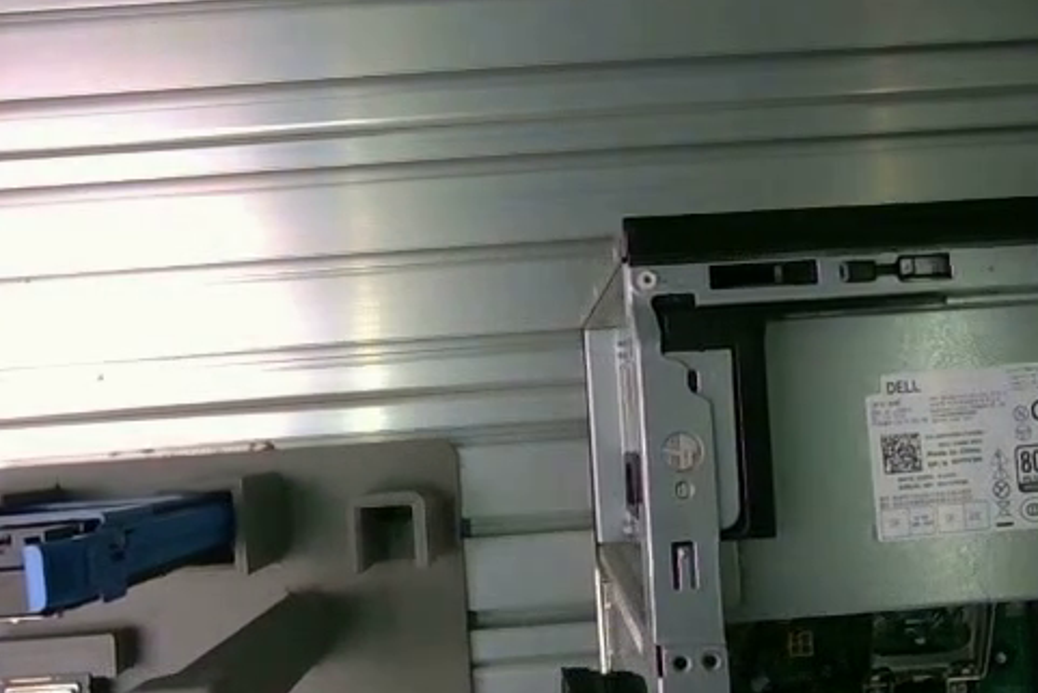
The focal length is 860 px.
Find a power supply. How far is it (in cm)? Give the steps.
Pixel: (985, 478)
Edges: (957, 301), (980, 600)
Size in pixels = sqrt((980 - 957)^2 + (600 - 301)^2) = 300 px
Physical size: about 7.7 cm
Depth = focal length * physical size / size in pixels = 860 * 7.7 / 300 = 22.1 cm
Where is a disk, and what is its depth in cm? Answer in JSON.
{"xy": [46, 551], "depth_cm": 20.9}
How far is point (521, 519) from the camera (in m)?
0.374
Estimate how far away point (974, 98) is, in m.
0.388
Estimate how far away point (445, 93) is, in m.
0.382
